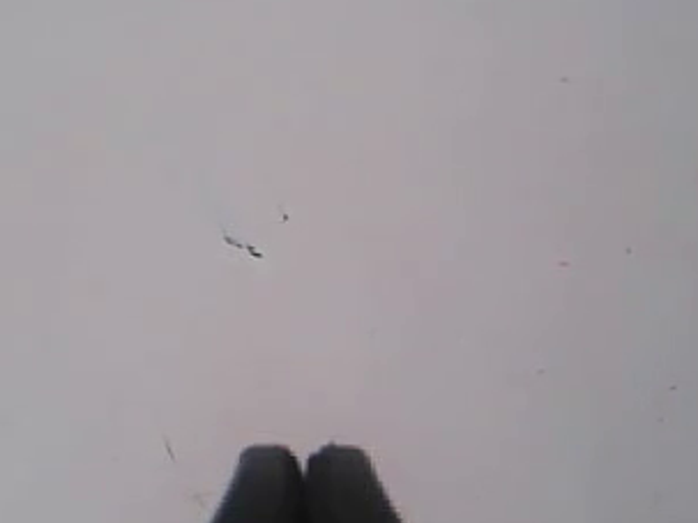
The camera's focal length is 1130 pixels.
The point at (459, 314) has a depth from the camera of 33 cm.
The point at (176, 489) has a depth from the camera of 30 cm.
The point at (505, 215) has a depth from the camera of 35 cm.
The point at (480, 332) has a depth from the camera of 32 cm.
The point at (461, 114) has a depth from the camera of 37 cm.
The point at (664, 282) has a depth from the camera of 33 cm.
